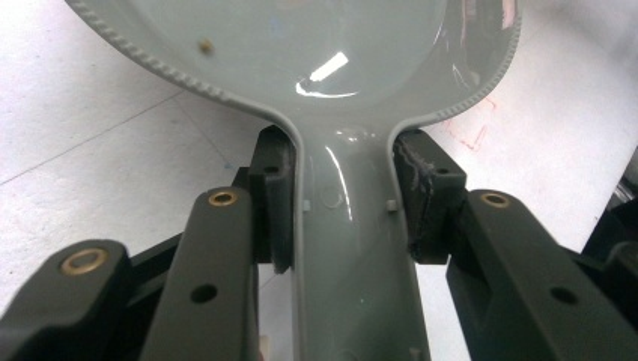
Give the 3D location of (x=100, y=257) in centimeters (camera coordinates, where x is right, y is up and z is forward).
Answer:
(-4.1, -1.4, 6.1)

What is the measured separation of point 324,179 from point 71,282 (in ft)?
0.20

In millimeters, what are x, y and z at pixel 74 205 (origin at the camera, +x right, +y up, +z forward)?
(-93, -9, 124)

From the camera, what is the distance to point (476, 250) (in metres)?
0.07

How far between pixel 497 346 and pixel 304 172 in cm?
6.1

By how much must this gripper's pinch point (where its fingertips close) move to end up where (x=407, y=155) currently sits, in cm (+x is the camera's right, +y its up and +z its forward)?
(2.1, 0.3, -1.3)

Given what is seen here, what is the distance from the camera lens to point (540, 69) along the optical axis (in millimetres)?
234

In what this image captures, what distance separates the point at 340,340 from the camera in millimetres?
78

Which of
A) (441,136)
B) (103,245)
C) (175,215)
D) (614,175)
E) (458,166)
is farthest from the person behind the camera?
(614,175)

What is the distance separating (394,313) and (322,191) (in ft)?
0.12

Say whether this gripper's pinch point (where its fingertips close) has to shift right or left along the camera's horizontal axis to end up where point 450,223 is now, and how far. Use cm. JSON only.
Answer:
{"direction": "right", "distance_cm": 2.9}

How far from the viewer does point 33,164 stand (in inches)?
4.92

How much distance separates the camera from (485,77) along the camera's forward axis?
12.5 centimetres

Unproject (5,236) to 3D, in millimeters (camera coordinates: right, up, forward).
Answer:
(-111, -20, 114)

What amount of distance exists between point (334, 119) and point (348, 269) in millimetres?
50

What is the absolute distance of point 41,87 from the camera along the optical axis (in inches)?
5.35

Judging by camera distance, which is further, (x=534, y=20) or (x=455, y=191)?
(x=534, y=20)

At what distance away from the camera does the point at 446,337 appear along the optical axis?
0.14 meters

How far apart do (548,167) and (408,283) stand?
0.17m

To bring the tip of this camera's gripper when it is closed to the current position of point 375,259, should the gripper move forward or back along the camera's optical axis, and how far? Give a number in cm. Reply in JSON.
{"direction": "back", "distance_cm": 2.1}

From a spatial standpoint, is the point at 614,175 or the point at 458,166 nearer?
the point at 458,166

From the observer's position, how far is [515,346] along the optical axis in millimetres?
56

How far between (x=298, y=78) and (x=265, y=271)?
7.8 centimetres

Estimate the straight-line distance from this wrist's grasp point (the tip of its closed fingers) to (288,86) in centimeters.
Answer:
4.0

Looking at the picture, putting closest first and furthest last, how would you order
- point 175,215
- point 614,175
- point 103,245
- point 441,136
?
point 103,245 < point 175,215 < point 441,136 < point 614,175

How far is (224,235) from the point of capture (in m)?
0.07

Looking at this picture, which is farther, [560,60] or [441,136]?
[560,60]
